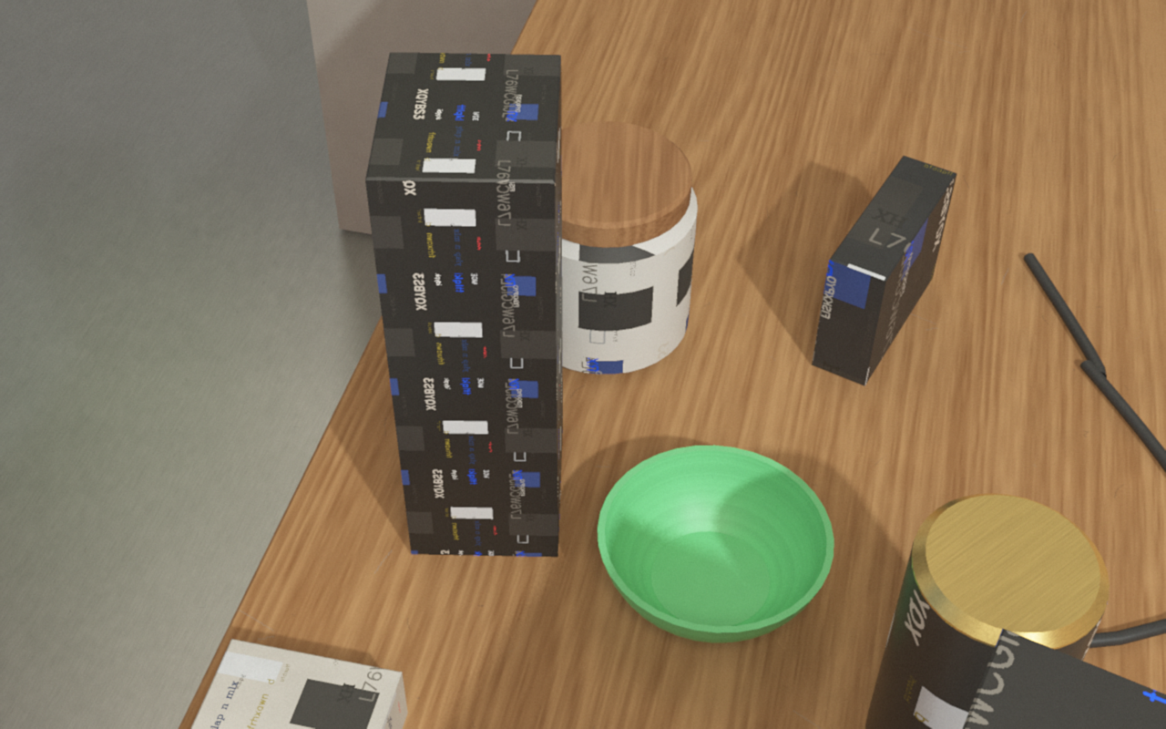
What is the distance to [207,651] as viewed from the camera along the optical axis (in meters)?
1.57

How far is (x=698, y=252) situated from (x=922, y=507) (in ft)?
0.65

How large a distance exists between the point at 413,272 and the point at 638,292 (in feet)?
0.58

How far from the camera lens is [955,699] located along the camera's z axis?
20.31 inches

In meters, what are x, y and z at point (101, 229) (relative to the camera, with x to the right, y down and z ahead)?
(-0.657, -0.185, 2.044)

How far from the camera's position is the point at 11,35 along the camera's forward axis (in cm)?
237.1

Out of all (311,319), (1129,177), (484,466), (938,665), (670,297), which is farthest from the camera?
(311,319)

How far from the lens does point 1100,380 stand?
0.73m

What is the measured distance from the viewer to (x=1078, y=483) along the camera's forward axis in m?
0.69

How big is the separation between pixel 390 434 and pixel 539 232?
0.703ft

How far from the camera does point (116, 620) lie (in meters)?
1.60

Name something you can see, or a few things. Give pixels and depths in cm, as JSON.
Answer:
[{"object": "bowl", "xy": [715, 542], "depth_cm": 66.0}, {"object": "box", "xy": [882, 269], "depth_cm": 68.6}]

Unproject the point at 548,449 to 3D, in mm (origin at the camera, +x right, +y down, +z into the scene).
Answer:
(-14, 34, 607)

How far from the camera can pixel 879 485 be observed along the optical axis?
0.69 m

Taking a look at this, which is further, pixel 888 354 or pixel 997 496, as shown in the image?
pixel 888 354

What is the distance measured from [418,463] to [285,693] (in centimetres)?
10.5

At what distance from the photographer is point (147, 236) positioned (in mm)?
2034

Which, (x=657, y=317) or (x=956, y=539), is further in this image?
(x=657, y=317)
